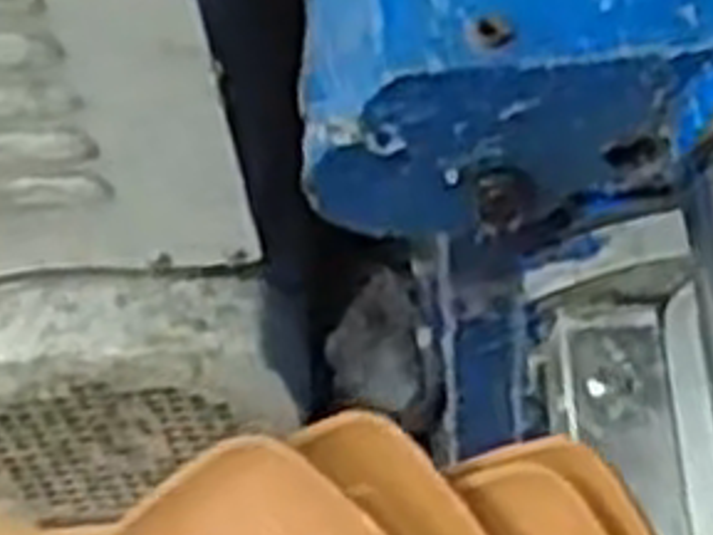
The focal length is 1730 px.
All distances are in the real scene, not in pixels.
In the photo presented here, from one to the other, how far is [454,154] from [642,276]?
6.8 cm

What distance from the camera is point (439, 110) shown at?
45.1 cm

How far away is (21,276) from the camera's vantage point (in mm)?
632

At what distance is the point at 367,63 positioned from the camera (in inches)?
17.93

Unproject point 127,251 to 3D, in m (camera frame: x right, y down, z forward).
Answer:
(-0.078, -0.006, 0.618)

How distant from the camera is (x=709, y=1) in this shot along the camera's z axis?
0.445 m

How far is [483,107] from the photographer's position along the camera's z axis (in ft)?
1.481

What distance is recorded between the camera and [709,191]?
0.437 m

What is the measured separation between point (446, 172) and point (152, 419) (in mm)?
213

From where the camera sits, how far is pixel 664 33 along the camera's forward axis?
439mm

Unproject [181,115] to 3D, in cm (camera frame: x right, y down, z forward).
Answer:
(-5.4, -4.8, 55.5)

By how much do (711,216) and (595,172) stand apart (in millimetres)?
50

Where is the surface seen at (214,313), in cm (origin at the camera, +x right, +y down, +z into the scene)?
(-4.9, 1.6, 62.5)

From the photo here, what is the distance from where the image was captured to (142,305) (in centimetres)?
62.1

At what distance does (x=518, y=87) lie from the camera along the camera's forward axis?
17.55 inches
